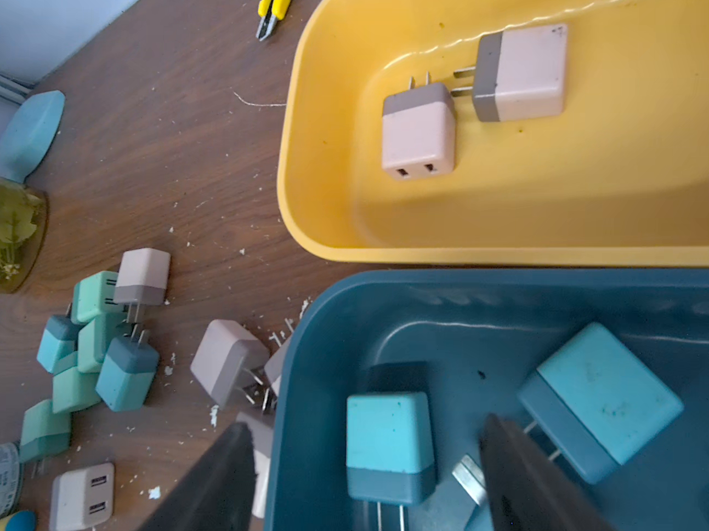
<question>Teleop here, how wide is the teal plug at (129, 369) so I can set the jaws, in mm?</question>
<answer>about 46mm</answer>
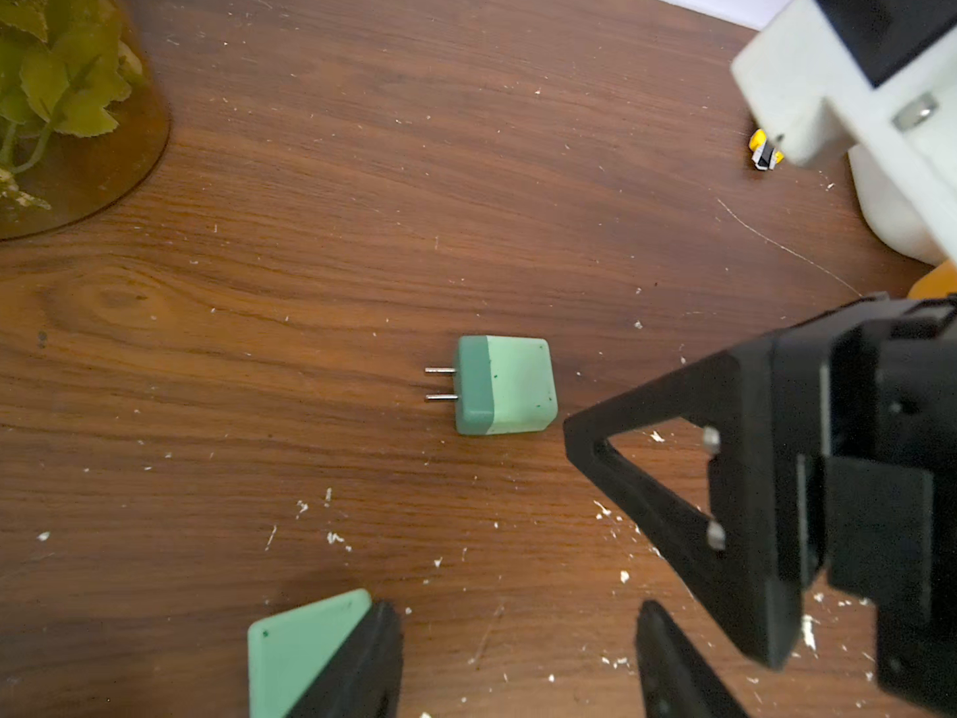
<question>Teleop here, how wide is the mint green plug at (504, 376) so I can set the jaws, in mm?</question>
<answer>about 48mm</answer>
